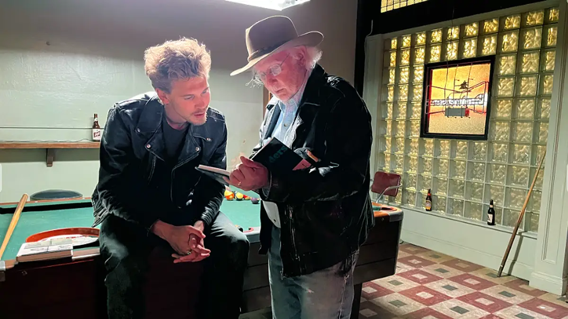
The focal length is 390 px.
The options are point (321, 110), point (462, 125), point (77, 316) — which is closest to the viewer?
point (321, 110)

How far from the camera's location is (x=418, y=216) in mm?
4438

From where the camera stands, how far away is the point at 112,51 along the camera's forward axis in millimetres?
3850

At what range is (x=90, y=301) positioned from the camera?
58.8 inches

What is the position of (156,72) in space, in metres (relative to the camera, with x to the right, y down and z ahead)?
(-0.49, -0.34, 1.51)

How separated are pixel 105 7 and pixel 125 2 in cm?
20

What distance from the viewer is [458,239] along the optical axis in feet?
13.3

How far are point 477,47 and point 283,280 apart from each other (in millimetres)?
3482

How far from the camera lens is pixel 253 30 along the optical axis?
1385mm

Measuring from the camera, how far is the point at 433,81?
4.23m

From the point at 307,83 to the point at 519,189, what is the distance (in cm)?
319

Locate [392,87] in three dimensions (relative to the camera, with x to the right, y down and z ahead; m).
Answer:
(1.29, -0.86, 4.69)

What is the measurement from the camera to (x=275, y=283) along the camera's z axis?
143cm

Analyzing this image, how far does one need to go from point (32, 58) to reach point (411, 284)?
3859 millimetres

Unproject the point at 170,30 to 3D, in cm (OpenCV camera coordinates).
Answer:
(-118, -135, 410)

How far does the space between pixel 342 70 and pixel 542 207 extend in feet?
8.93

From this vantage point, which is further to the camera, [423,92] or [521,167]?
[423,92]

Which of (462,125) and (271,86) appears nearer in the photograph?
(271,86)

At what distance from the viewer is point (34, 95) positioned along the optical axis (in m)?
3.55

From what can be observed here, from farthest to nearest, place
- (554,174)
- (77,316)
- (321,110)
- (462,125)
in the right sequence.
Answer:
1. (462,125)
2. (554,174)
3. (77,316)
4. (321,110)

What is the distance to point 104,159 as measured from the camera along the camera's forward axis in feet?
4.84

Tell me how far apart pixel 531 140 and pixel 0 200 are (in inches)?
188

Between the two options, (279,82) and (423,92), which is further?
(423,92)
